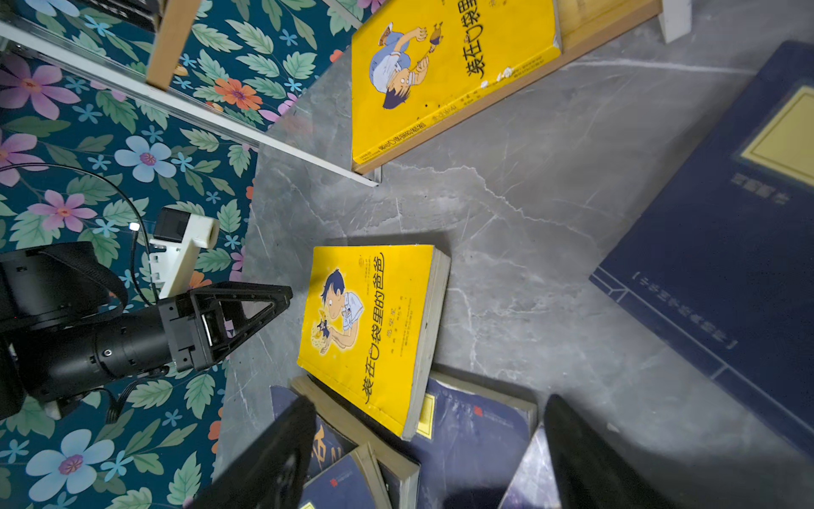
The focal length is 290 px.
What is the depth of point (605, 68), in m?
0.20
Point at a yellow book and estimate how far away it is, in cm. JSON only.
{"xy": [436, 54], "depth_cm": 24.5}
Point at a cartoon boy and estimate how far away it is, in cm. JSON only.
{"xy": [394, 78], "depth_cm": 27.9}
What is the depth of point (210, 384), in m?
0.61
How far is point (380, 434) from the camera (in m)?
0.27
